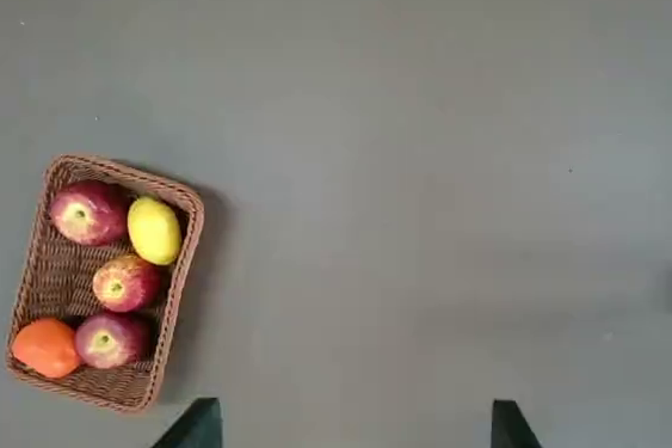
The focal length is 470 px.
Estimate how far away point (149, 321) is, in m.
0.620
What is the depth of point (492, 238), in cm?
61.4
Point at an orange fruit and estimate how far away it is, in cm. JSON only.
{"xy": [43, 345], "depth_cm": 56.4}
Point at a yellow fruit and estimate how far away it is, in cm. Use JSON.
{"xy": [152, 220], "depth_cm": 56.1}
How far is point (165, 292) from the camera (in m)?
0.615
